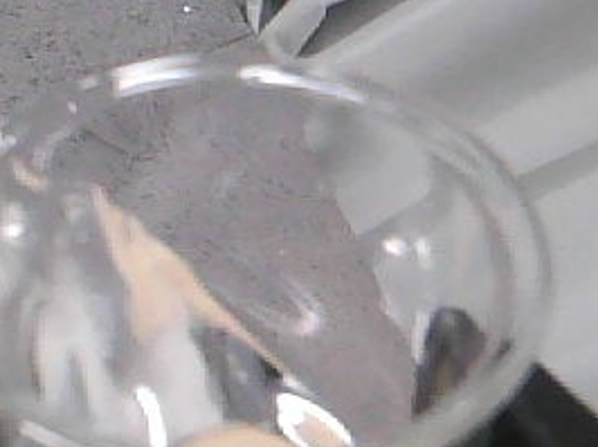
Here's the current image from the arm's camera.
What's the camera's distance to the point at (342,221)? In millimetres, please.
108 millimetres.

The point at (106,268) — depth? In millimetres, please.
101 millimetres.

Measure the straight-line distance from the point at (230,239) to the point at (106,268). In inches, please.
0.5 inches.

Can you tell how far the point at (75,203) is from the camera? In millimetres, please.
93 millimetres.

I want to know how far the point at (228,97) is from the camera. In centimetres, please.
9.4 centimetres.

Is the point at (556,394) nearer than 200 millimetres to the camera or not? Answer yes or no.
Yes.

